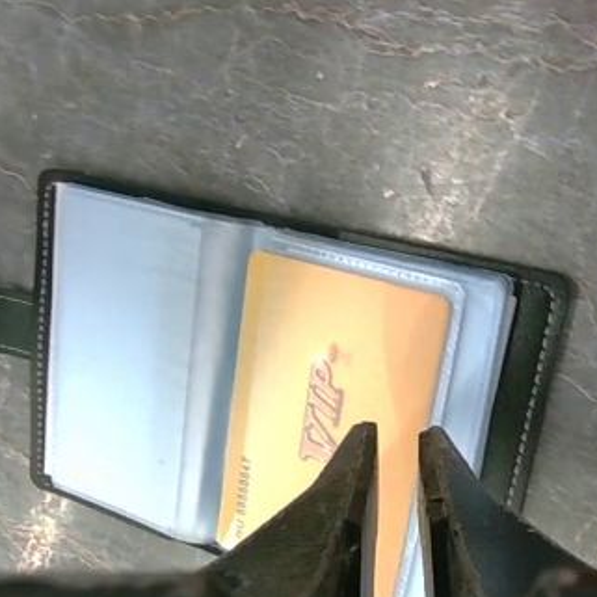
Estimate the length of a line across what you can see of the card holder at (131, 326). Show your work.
Real span ~ 9.8 cm
Edges: (159, 530), (226, 206)
Apparent span = sqrt((226 - 159)**2 + (530 - 206)**2) = 331 px
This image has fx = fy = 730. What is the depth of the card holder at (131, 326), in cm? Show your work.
Distance = focal length * real span / apparent span = 730 * 9.8 / 331 = 21.6 cm
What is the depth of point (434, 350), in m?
0.17
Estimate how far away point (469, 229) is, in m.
0.17
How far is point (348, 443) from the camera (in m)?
0.13
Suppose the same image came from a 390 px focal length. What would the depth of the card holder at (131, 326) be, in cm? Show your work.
Distance = focal length * real span / apparent span = 390 * 9.8 / 331 = 11.5 cm
